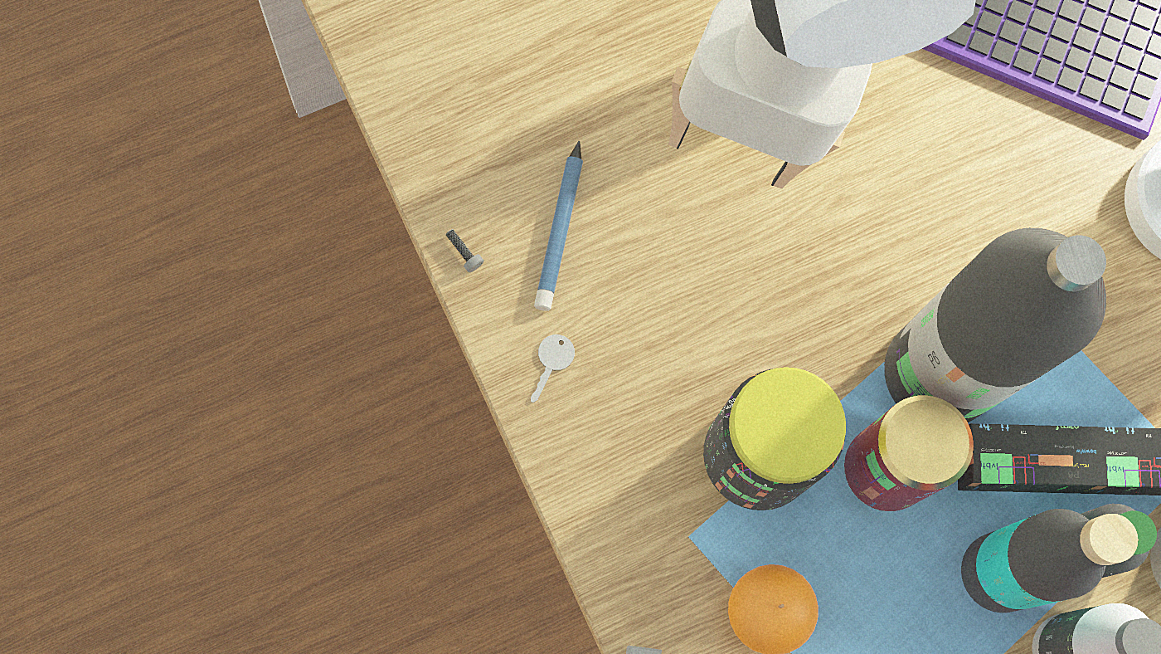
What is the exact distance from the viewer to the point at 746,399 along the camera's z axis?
3.613ft

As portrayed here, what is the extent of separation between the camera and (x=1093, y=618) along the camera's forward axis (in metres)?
1.108

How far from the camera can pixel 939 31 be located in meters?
0.711

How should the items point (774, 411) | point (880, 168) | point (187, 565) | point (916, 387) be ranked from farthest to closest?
point (187, 565) > point (880, 168) > point (916, 387) > point (774, 411)

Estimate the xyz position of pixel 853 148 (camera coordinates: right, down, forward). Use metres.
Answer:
(0.217, -0.141, 1.294)

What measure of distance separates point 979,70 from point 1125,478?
34.6 cm

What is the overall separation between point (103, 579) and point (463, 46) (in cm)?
98.5

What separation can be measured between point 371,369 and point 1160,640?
1184 mm

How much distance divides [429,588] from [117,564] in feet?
1.248

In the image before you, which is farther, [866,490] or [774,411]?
[866,490]

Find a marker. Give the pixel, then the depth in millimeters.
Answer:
(559,230), 1252 millimeters

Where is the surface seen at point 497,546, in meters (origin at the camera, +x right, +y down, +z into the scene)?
(-0.102, 0.270, 2.005)

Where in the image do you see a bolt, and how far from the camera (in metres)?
(464, 252), 1.247 metres

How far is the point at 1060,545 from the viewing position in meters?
1.043

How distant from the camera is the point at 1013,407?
124.9cm

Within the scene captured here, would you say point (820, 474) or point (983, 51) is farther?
point (983, 51)

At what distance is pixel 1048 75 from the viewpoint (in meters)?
1.299

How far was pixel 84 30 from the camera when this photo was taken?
84.19 inches

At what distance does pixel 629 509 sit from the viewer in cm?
121.7
